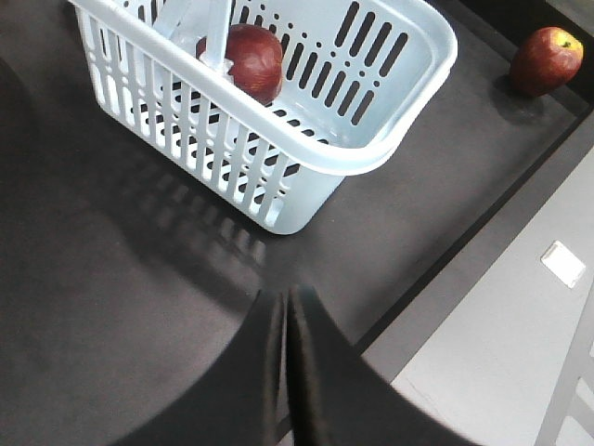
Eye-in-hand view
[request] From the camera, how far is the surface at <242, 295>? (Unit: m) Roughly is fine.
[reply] about 0.36 metres
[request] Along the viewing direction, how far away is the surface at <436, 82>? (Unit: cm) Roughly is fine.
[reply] about 34 centimetres
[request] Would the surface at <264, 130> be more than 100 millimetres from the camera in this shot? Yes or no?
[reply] yes
